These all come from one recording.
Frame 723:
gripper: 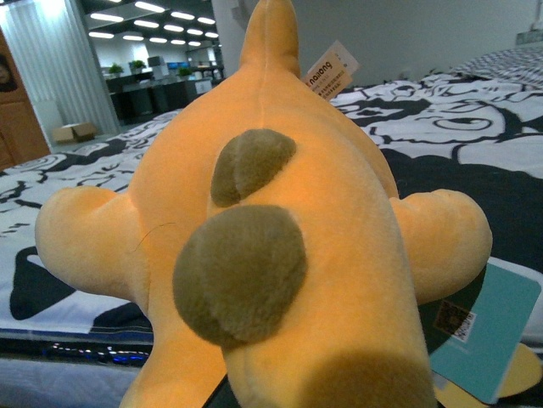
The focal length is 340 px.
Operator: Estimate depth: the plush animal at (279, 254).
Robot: roughly 5.4 cm
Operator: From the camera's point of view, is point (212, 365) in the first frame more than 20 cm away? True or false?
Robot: false
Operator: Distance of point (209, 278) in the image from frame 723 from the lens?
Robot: roughly 5.1 cm
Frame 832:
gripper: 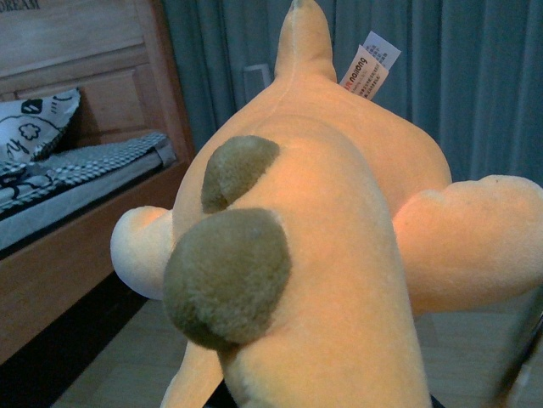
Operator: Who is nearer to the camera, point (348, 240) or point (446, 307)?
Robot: point (348, 240)
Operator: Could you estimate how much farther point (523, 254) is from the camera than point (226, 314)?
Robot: roughly 5.2 cm
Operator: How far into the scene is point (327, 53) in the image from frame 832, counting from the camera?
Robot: roughly 18.3 cm
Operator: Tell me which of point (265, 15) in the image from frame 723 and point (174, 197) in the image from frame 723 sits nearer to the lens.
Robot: point (174, 197) in the image from frame 723
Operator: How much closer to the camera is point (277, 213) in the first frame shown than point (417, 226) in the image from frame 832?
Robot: 5.1 cm
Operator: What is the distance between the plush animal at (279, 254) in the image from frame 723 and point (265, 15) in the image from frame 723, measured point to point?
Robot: roughly 15.0 cm
